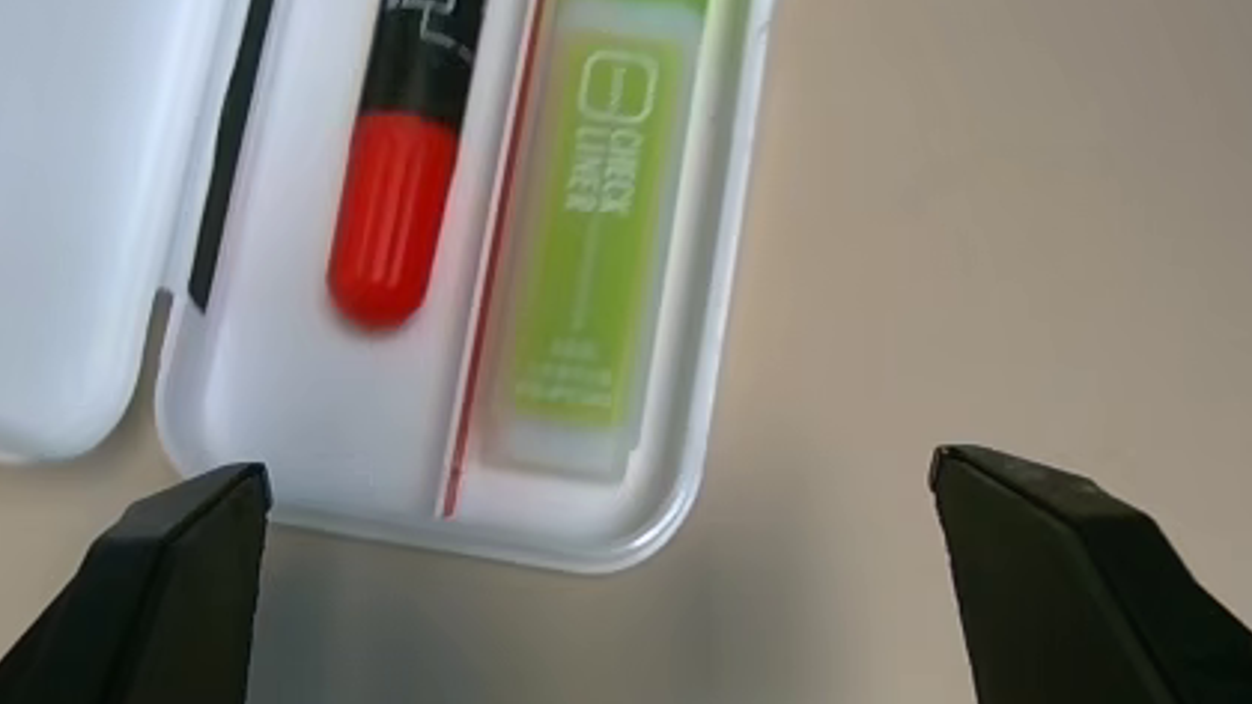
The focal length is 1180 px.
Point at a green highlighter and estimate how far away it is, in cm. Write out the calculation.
Position in the image: (597, 183)
Opposite edges: (533, 134), (680, 158)
Span in pixels = √((680 − 533)² + (158 − 134)²) = 149 px
Actual span ≈ 2.5 cm
Distance = focal length × actual span / span in pixels = 1180 × 2.5 / 149 = 19.8 cm
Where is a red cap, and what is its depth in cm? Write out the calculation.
Position in the image: (400, 174)
Opposite edges: (365, 326), (411, 117)
Span in pixels = √((411 − 365)² + (326 − 117)²) = 214 px
Actual span ≈ 3.4 cm
Distance = focal length × actual span / span in pixels = 1180 × 3.4 / 214 = 18.7 cm
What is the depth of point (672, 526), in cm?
18.8
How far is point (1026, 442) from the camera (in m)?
0.19
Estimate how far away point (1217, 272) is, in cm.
19.2
